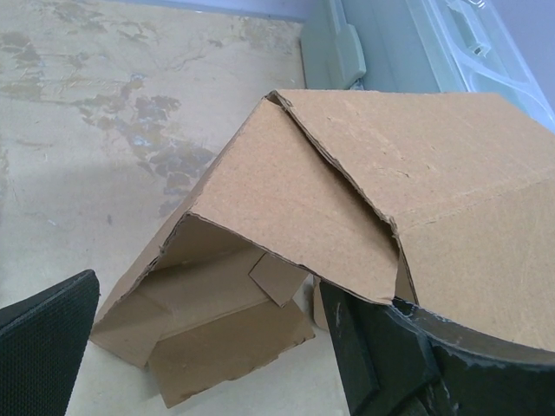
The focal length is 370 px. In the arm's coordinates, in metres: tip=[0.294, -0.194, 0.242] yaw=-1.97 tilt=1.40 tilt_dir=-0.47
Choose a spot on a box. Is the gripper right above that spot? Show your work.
Box: pixel (409, 195)
Spot straight below the gripper: (215, 272)
Error right in the picture ≈ 0.042 m
Error up in the picture ≈ 0.010 m
Picture right, in the arm's axes = (cos(yaw), sin(yaw)) = (cos(-1.97), sin(-1.97)) = (-0.389, -0.921)
Picture up, in the arm's axes = (-sin(yaw), cos(yaw)) = (0.921, -0.389)
Move = error right × picture right + error up × picture up = 0.042 × (-0.389, -0.921) + 0.010 × (0.921, -0.389) = (-0.007, -0.043) m
New position = tip + move = (0.294, -0.194) + (-0.007, -0.043) = (0.287, -0.237) m
Length of the move = √((-0.007)² + (-0.043)²) = 0.044 m
Lined up (within 0.02 m)? 0.044 ≥ 0.02, so no
